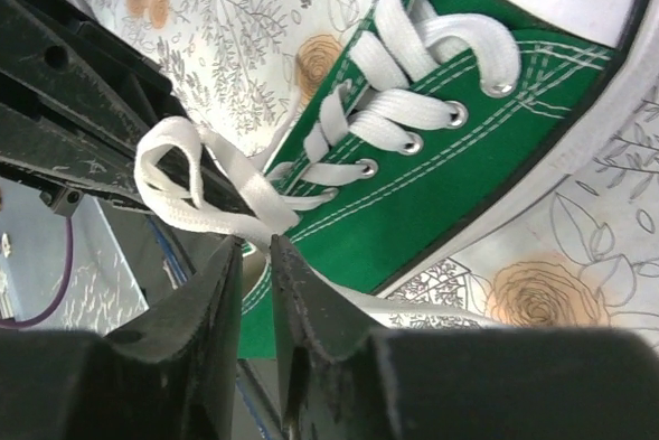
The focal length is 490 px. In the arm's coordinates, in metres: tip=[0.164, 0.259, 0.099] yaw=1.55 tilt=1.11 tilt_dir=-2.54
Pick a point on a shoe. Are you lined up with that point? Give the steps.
Shoe: at (499, 64)
Going straight down, the gripper lands at: (368, 224)
Gap right in the image ≈ 0.052 m
Gap up in the image ≈ 0.053 m
Image right, in the arm's axes = (cos(yaw), sin(yaw)) = (cos(1.55), sin(1.55)) = (0.021, 1.000)
Image up, in the arm's axes = (-sin(yaw), cos(yaw)) = (-1.000, 0.021)
Move = gap right * image right + gap up * image up = 0.052 * (0.021, 1.000) + 0.053 * (-1.000, 0.021) = (-0.052, 0.053) m
New position = tip + move = (0.164, 0.259) + (-0.052, 0.053) = (0.112, 0.312) m
Length of the move = sqrt((-0.052)^2 + 0.053^2) = 0.074 m
Lined up (within 0.02 m)? 0.074 >= 0.02, so no
